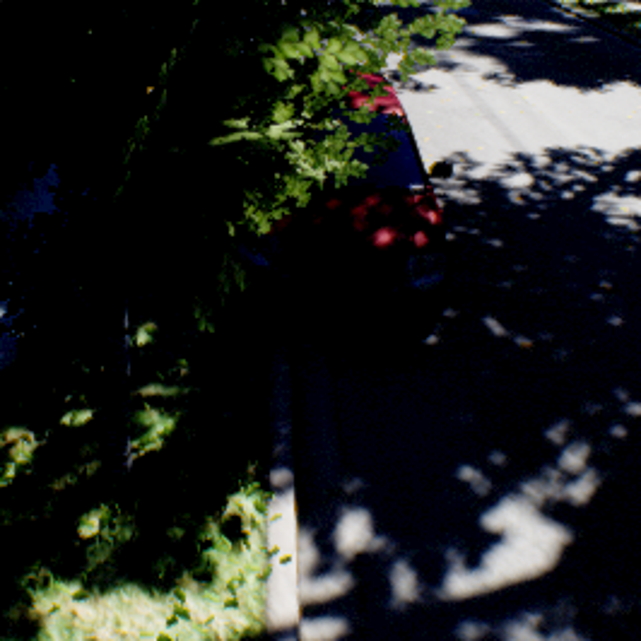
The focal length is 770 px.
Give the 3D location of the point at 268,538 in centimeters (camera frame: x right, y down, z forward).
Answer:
(-34, 120, 490)

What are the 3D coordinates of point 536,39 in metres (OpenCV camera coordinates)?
(5.37, -7.10, 19.24)

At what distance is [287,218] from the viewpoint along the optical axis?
21.1 feet

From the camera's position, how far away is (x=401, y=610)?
478 centimetres

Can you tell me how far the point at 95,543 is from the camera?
4.68 metres

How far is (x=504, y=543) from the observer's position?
5.28 m

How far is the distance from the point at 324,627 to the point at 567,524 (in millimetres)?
1772

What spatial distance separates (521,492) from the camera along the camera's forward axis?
18.6 feet

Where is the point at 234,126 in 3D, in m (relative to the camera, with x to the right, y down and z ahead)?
(-0.33, -0.75, 2.89)

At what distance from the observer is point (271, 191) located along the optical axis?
3295 millimetres

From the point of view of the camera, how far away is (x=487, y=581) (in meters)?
5.03

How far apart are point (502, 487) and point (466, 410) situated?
77 cm

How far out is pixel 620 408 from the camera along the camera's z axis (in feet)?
21.5

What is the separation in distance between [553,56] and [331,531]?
1530cm

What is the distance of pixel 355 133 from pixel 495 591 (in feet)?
13.2

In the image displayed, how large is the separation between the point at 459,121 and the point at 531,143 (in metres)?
1.29

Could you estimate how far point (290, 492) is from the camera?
17.1ft
